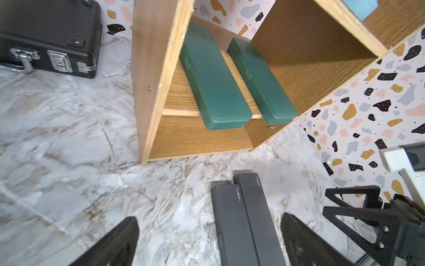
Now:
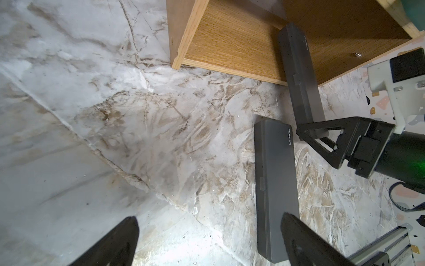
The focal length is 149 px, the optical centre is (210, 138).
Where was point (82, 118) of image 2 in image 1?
[75, 221]
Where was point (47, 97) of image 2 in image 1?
[51, 213]
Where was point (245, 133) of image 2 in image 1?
[203, 199]
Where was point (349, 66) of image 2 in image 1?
[269, 133]
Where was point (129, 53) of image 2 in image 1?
[109, 164]
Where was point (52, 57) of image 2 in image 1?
[56, 184]
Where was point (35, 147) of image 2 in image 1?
[40, 254]
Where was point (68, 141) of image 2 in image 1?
[63, 243]
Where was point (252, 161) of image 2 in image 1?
[212, 221]
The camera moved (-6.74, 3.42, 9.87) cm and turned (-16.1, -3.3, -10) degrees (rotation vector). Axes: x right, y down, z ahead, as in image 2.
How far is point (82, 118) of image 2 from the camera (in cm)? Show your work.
In image 1: (75, 221)
Lens distortion: small, but non-square pixels can throw off triangulation
Depth ≈ 15.7 cm
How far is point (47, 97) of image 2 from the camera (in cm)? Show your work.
In image 1: (51, 213)
Lens distortion: small, but non-square pixels can throw off triangulation
Depth ≈ 14.7 cm
